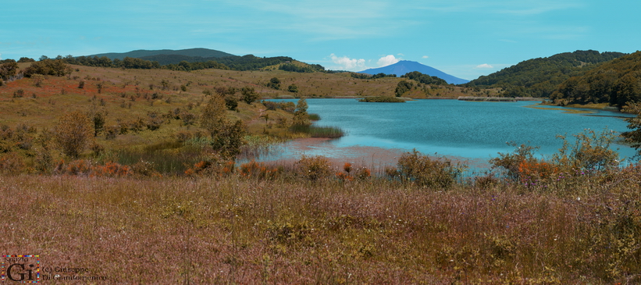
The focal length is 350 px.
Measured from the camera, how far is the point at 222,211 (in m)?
7.31

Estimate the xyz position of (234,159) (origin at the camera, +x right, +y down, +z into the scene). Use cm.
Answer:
(-558, 112, 2258)

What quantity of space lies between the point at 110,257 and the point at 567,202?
818cm

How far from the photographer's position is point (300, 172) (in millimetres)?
17609

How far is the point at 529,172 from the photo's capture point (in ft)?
47.7

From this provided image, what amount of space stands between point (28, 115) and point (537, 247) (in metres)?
45.7

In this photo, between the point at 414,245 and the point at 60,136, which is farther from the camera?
the point at 60,136

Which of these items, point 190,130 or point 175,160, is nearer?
point 175,160

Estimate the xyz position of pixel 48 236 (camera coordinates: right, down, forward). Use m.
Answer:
(-4.10, 1.42, 5.23)

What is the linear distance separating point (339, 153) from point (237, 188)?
70.6 feet

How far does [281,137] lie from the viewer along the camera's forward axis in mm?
38000

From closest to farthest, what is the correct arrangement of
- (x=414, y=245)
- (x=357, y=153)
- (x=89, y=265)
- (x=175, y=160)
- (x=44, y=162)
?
(x=89, y=265), (x=414, y=245), (x=44, y=162), (x=175, y=160), (x=357, y=153)

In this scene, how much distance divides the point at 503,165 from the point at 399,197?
12.9 meters

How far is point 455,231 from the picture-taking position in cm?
630

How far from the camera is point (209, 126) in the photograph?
31781 millimetres

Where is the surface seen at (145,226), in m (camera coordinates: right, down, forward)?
(-3.07, 1.48, 6.09)

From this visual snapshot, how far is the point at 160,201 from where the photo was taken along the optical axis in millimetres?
7961

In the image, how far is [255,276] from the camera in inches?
169

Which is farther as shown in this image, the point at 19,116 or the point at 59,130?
the point at 19,116

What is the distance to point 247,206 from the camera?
7.50 m

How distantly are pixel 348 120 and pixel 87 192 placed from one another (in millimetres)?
55398

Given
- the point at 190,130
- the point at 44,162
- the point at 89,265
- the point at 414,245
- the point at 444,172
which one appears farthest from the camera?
the point at 190,130

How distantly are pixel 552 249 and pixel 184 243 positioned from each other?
5.70 m
